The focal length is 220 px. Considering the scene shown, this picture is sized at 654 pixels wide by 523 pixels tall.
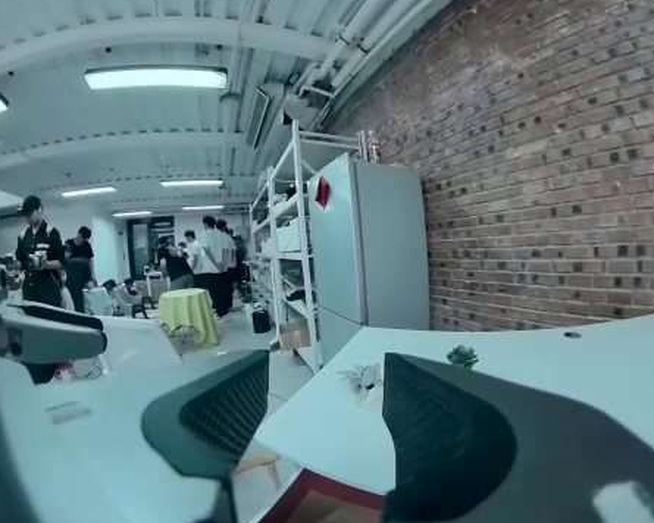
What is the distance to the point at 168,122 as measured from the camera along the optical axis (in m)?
2.209

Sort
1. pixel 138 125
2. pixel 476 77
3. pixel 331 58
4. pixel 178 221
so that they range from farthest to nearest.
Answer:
pixel 178 221 → pixel 138 125 → pixel 331 58 → pixel 476 77

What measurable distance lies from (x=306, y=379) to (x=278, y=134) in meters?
2.685

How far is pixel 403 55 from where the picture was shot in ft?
3.645

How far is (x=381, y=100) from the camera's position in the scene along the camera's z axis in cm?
140.3

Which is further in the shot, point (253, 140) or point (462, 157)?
point (253, 140)

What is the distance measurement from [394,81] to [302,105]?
99.2cm

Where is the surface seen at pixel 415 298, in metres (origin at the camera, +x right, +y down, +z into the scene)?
(0.494, 0.215, 1.196)

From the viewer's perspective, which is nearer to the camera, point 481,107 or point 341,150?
point 481,107

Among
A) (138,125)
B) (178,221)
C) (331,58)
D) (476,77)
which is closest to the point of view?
(476,77)

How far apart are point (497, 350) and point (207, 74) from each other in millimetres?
2243

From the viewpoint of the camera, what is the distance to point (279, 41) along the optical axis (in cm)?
120.1

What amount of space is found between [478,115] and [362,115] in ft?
3.457

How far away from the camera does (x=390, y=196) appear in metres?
1.083

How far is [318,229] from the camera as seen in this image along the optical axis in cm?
129.8

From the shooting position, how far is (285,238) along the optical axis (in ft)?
6.419

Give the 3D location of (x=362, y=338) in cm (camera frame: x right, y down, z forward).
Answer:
(12.1, 26.6, 74.3)

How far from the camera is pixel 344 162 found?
97.5cm

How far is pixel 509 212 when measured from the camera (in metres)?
0.825

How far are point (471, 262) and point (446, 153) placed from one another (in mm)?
611

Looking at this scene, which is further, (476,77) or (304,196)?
(304,196)

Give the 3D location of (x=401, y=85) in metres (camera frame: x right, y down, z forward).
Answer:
(0.516, -1.188, 1.204)

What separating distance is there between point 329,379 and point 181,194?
492.4cm
